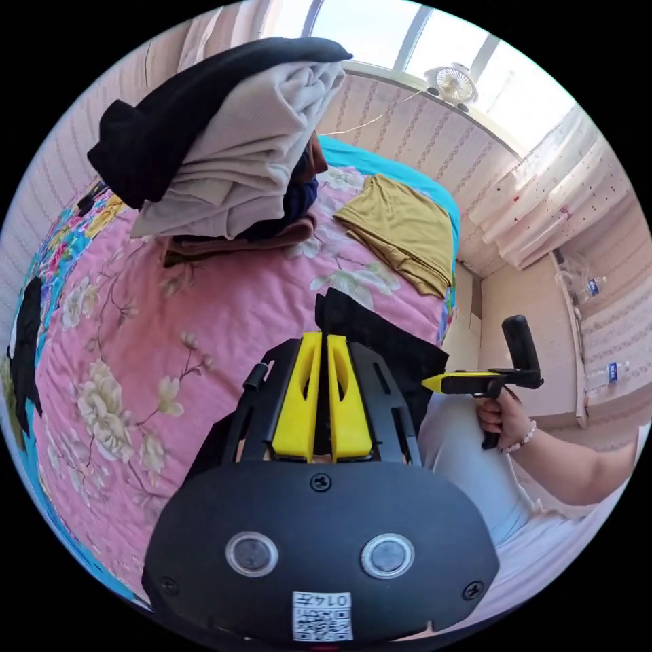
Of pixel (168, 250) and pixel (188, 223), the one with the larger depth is pixel (168, 250).
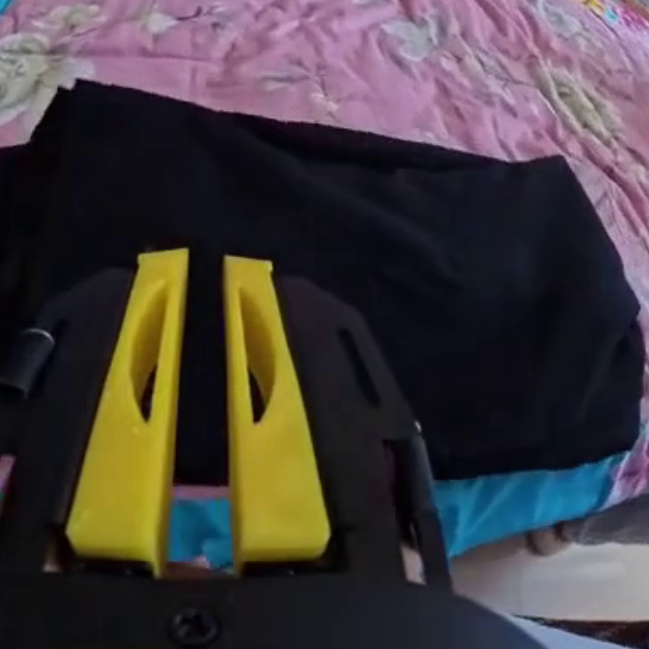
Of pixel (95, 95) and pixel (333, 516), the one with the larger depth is pixel (95, 95).
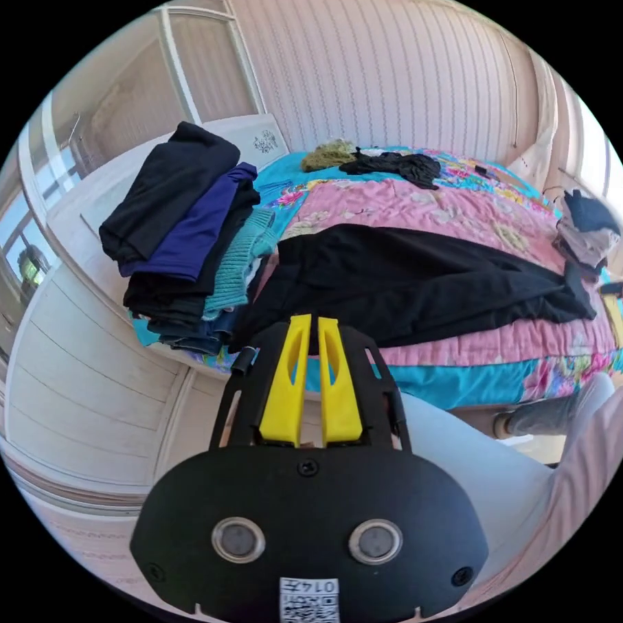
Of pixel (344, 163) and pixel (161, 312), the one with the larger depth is pixel (344, 163).
